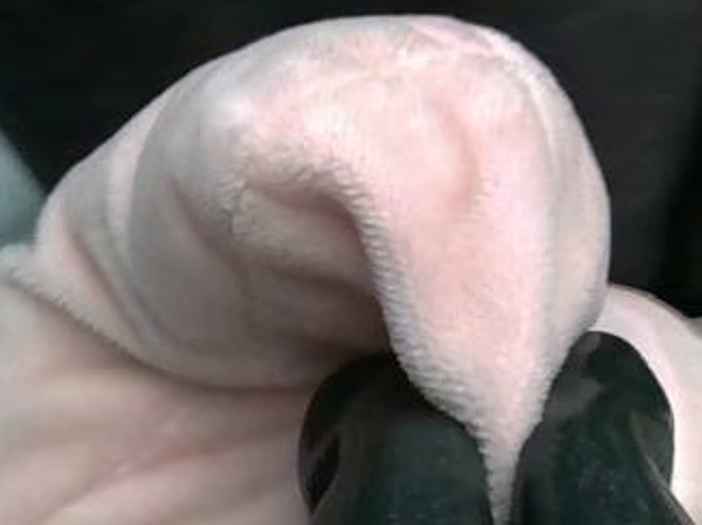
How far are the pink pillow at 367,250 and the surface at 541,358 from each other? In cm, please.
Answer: 2 cm
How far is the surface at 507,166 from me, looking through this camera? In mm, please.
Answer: 78 mm
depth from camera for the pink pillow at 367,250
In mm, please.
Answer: 75 mm
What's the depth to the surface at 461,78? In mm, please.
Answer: 79 mm
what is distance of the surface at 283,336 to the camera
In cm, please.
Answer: 10 cm
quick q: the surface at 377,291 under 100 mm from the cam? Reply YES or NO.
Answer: YES
